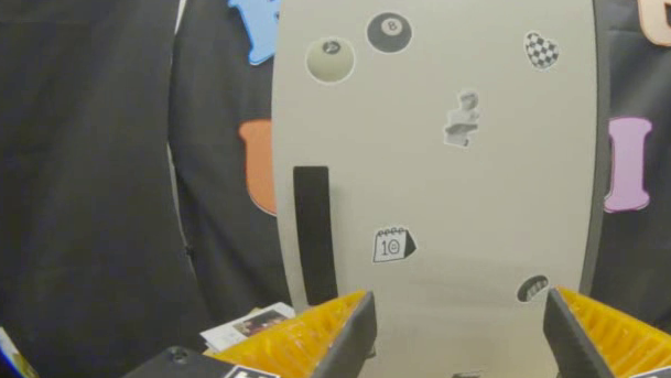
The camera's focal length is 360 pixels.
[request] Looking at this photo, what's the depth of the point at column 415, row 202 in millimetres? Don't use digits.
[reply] Three hundred twenty-nine millimetres
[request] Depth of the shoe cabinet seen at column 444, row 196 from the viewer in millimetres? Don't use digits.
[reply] Three hundred thirty-one millimetres
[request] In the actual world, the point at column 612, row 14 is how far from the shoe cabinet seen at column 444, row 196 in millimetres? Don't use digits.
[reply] Nine hundred forty-nine millimetres
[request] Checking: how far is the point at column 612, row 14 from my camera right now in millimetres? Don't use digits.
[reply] Six hundred seventy-one millimetres
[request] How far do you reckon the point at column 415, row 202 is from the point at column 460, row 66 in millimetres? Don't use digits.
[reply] One hundred fifty-six millimetres
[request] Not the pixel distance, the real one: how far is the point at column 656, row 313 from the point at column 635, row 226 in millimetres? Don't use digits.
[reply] Four hundred eleven millimetres
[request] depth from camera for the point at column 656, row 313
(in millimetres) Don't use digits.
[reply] Seven hundred forty-seven millimetres
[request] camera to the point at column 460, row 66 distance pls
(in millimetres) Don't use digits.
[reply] Three hundred six millimetres
